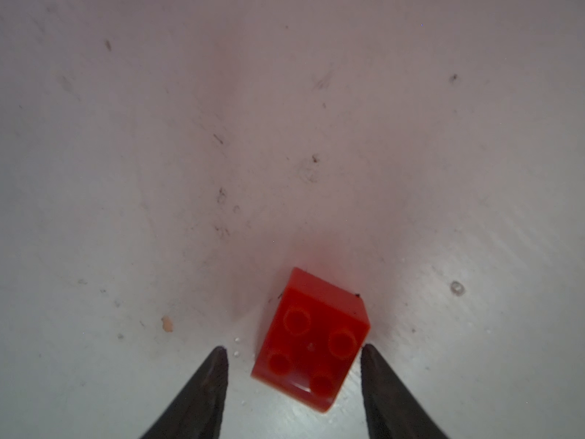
Q: Find the distance between the surface at (219,266) and the camera. In centimetres, please. Roughly is fine.
A: The surface at (219,266) sits about 11 cm away.
Q: What depth does the camera see the surface at (501,297) at? In centimetres, please. Roughly is fine.
A: 10 cm, roughly.
Q: The surface at (121,136) — depth? In centimetres, please. Roughly is fine.
A: 11 cm from the camera.
Q: I'd like the distance from the camera to the surface at (397,57). In centimetres, please. Roughly is fine.
A: It's about 9 cm away.
Q: In this photo, does the surface at (298,154) lie less than 20 cm from the point the shot was taken from? Yes or no?
A: yes
Q: Say the depth of the surface at (540,258). In centimetres, please. Roughly is fine.
A: The depth is 9 cm.
Q: What depth would a depth sensor at the camera report for the surface at (565,317)? In centimetres, please. Roughly is fine.
A: 9 cm, roughly.
